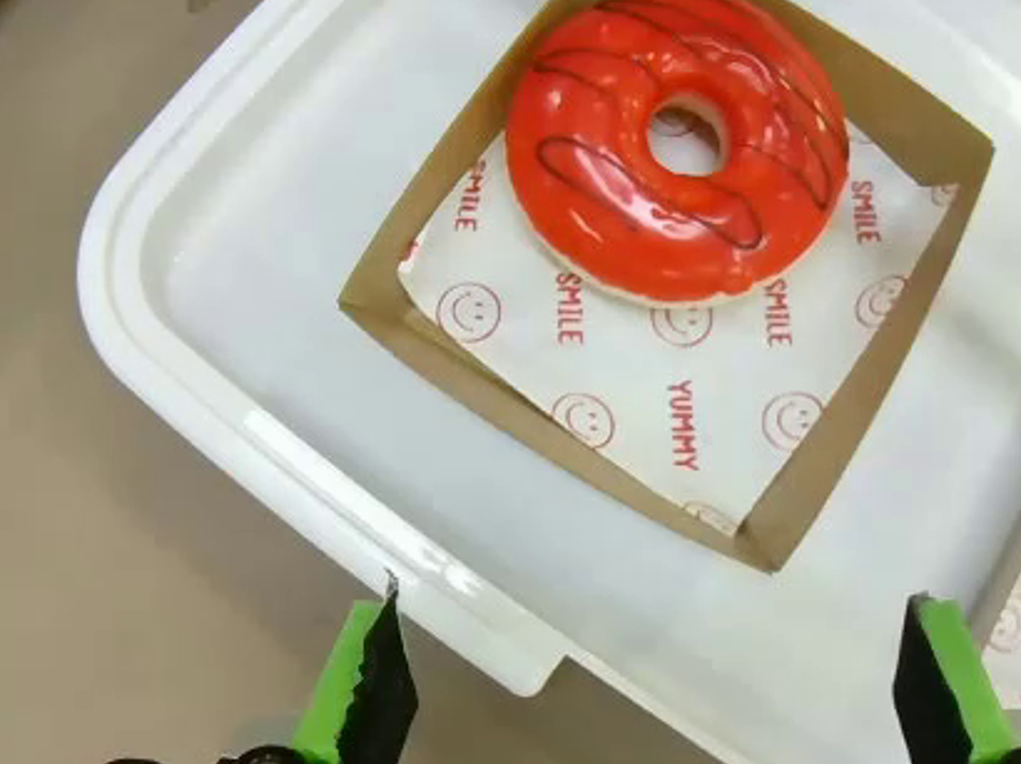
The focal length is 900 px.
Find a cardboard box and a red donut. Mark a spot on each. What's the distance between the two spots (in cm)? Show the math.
Cardboard box: pixel (940, 150), depth ≈ 25.6 cm
Red donut: pixel (663, 237), depth ≈ 22.4 cm
Offset across the image ≈ 9.1 cm
Depth offset = 25.6 - 22.4 = 3.2 cm
Total distance = √(offset across the image² + depth offset²) = √(9.1² + 3.2²) = 9.6 cm
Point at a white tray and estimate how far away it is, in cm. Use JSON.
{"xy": [230, 225], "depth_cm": 23.6}
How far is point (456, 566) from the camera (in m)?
0.216
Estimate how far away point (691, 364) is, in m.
0.252
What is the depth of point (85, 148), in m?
0.244
